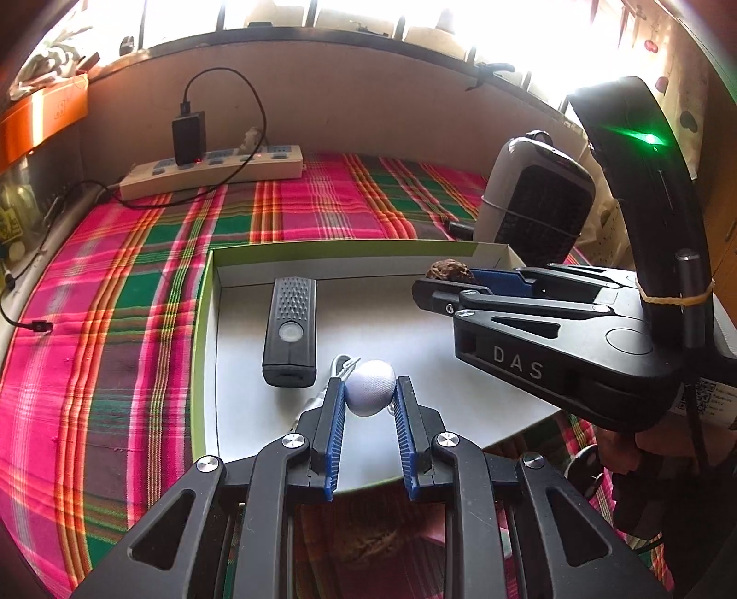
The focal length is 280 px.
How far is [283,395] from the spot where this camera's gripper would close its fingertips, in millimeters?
48

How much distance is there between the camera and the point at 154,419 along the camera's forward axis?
0.378 ft

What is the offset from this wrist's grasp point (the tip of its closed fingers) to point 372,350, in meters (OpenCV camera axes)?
(0.003, -0.012, 0.043)

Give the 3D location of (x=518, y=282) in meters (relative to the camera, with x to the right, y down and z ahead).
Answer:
(0.086, -0.018, 0.146)

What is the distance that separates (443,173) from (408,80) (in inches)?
7.04

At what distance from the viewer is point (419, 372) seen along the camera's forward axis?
6.66 inches

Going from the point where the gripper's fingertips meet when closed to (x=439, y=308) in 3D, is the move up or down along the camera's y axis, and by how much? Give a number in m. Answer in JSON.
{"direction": "up", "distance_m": 0.037}

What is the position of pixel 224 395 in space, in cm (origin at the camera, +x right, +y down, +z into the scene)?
(-7.8, 4.4, 13.5)

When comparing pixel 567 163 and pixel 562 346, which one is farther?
pixel 567 163

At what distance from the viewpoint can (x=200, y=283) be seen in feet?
0.600

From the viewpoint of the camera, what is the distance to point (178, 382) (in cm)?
13.4

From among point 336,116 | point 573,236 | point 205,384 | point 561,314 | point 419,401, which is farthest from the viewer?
point 336,116

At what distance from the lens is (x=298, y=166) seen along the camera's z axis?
312 millimetres

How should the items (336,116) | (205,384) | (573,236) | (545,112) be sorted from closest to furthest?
(205,384), (573,236), (336,116), (545,112)

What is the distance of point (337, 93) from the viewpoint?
0.340m

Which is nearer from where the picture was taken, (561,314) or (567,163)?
(561,314)

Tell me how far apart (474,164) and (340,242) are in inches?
17.92

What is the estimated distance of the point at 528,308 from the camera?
0.303 ft

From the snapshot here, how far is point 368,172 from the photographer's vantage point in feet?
1.241

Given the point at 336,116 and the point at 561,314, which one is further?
the point at 336,116

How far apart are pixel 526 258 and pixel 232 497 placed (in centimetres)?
29.5

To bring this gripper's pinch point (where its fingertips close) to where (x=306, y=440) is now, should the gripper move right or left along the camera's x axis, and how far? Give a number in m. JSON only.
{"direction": "left", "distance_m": 0.019}

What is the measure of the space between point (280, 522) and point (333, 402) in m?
0.055

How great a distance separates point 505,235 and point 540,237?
0.039m

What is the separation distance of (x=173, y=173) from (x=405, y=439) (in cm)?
37.0

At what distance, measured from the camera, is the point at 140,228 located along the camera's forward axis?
0.704 ft

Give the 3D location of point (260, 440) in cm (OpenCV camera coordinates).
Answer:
(-5.3, 6.3, 12.4)
